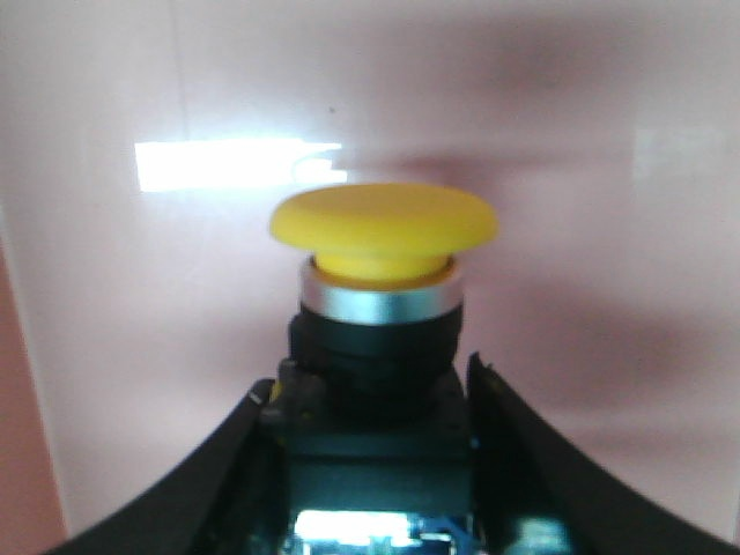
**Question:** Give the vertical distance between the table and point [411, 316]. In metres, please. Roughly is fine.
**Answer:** about 0.07 metres

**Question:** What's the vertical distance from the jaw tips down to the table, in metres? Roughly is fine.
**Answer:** about 0.05 metres

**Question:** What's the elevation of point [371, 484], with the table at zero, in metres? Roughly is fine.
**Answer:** about 0.08 metres

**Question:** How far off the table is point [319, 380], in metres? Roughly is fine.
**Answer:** about 0.07 metres

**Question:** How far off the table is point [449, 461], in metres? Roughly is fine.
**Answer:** about 0.08 metres

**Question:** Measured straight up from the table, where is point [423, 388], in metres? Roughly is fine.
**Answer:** about 0.07 metres

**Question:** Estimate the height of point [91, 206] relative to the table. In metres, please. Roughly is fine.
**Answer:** about 0.00 metres

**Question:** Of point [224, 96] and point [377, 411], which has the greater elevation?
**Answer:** point [377, 411]

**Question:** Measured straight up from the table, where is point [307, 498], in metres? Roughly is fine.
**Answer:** about 0.08 metres

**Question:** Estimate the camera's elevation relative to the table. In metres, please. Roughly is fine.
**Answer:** about 0.16 metres

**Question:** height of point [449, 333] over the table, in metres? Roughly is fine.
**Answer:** about 0.07 metres

